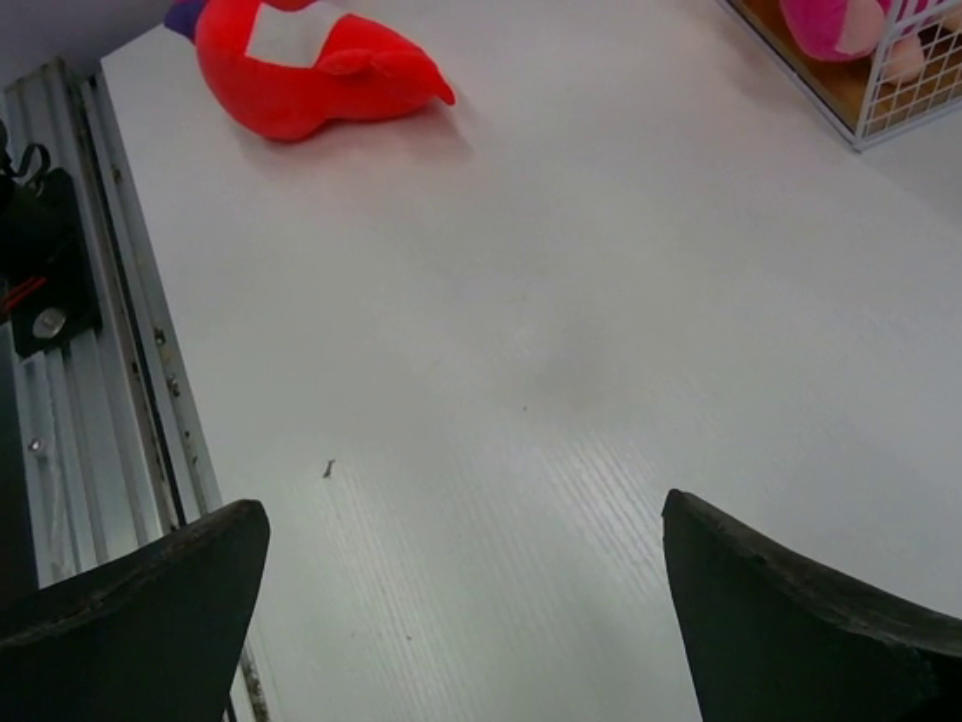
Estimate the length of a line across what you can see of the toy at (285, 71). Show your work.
Actual size ≈ 17.5 cm
Edges: (202, 71), (439, 71)
Size in the image = 439 − 202 = 237 px
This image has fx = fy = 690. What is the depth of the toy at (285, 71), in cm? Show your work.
Depth = focal length × actual size ÷ size in the image = 690 × 17.5 ÷ 237 = 50.9 cm
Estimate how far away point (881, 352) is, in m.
0.36
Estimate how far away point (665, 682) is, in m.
0.32
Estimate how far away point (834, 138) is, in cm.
42.4
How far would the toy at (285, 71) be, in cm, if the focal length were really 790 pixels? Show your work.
Depth = focal length × actual size ÷ size in the image = 790 × 17.5 ÷ 237 = 58.3 cm
